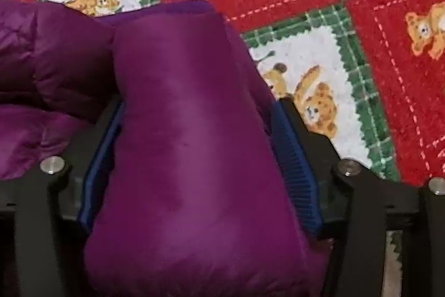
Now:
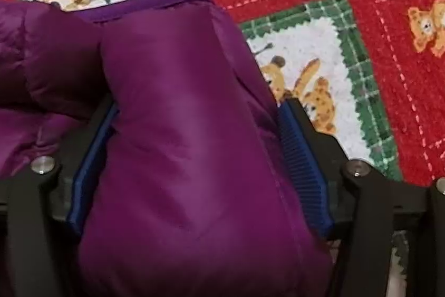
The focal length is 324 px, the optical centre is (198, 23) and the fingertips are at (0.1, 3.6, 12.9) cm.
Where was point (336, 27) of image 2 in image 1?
[335, 34]
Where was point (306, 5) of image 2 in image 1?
[307, 14]
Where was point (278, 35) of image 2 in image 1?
[280, 43]
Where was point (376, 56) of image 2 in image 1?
[375, 61]
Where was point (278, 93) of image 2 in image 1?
[279, 97]
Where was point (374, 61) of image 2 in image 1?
[373, 65]
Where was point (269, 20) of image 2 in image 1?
[271, 29]
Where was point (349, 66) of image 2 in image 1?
[349, 70]
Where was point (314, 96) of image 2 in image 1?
[316, 100]
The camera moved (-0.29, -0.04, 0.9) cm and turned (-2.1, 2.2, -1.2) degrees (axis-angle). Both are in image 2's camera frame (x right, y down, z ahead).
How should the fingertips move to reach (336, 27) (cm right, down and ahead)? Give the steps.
Same point in image 1: (335, 34)
Lens distortion: noticeable, but triangulation still works here
With the camera's turn undone = (335, 34) rotated by (2.1, -2.2, 1.2) degrees = (320, 25)
Shift in x = 320 - 336 = -16 px
Pixels from centre = 320 - 198 = 122 px
Depth = (focal length × move right - pixels from centre × move ahead) / shift = (324 × (-0.29) - 122 × 0.9) / (-16) = (-93.96 - 109.8) / (-16) = -203.76 / (-16) = 12.7 cm
Right of the camera ≈ 5.9 cm
Down from the camera ≈ 0.1 cm
From the fingertips = (right, down, depth) - fingertips = (5.9, 0.1, 12.7) - (0.1, 3.6, 12.9) = (5.8, -3.5, -0.2) cm
Between the fingers? no
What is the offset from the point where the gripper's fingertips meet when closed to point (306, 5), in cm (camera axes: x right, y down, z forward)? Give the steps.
Same point in image 1: (307, 14)
Lens distortion: small
With the camera's turn undone = (307, 14) rotated by (2.1, -2.2, 1.2) degrees = (294, 4)
Shift in x = 294 - 306 = -12 px
Pixels from centre = 294 - 198 = 96 px
Depth = (focal length × move right - pixels from centre × move ahead) / shift = (324 × (-0.29) - 96 × 0.9) / (-12) = (-93.96 - 86.4) / (-12) = -180.36 / (-12) = 15.0 cm
Right of the camera ≈ 5.2 cm
Down from the camera ≈ -0.9 cm
From the fingertips = (right, down, depth) - fingertips = (5.2, -0.9, 15.0) - (0.1, 3.6, 12.9) = (5.1, -4.5, 2.1) cm
Between the fingers? no
